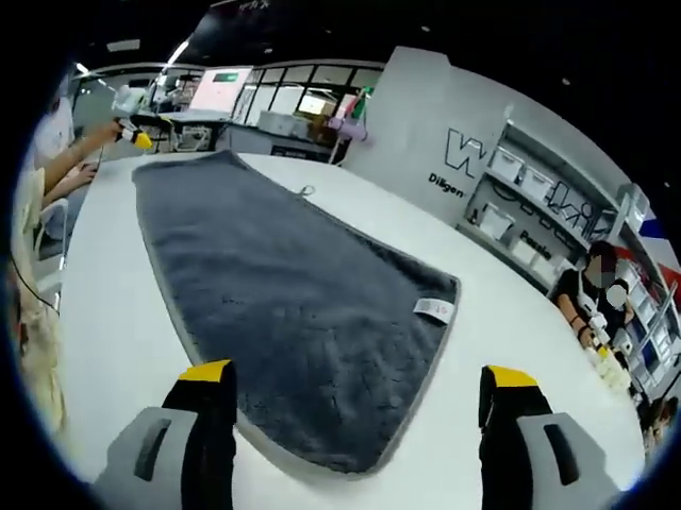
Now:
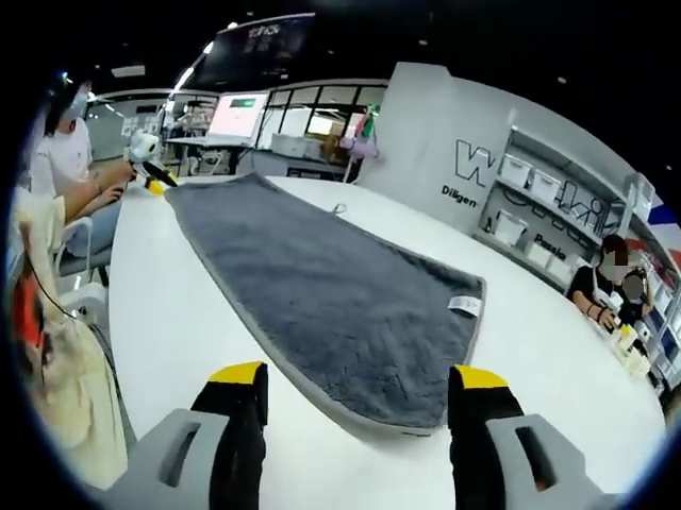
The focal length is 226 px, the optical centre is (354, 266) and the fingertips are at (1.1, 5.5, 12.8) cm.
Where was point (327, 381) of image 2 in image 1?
[246, 402]
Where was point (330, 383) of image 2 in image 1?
[250, 403]
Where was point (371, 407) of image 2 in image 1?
[294, 438]
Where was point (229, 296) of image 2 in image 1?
[164, 291]
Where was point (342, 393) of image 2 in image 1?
[261, 417]
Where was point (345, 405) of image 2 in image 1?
[264, 432]
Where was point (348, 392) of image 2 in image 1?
[269, 417]
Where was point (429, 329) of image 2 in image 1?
[384, 339]
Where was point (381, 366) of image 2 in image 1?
[316, 385]
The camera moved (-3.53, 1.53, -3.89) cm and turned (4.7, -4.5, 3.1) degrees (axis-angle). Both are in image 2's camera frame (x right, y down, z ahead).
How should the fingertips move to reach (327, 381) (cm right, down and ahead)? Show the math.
Match in image 1: (246, 402)
Lens distortion: too large to triangulate
Depth ≈ 15.2 cm
Right of the camera ≈ -2.0 cm
Down from the camera ≈ 8.7 cm
Offset = (right, down, depth) − fingertips = (-2.0, 8.7, 15.2) − (1.1, 5.5, 12.8) = (-3.1, 3.2, 2.4) cm
Is that point where the fingertips would close? no
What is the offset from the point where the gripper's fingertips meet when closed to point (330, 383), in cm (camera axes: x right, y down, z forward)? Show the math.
Match in image 1: (250, 403)
Lens distortion: too large to triangulate
Depth ≈ 15.2 cm
Right of the camera ≈ -1.8 cm
Down from the camera ≈ 8.8 cm
Offset = (right, down, depth) − fingertips = (-1.8, 8.8, 15.2) − (1.1, 5.5, 12.8) = (-2.9, 3.3, 2.4) cm
Is that point where the fingertips would close? no
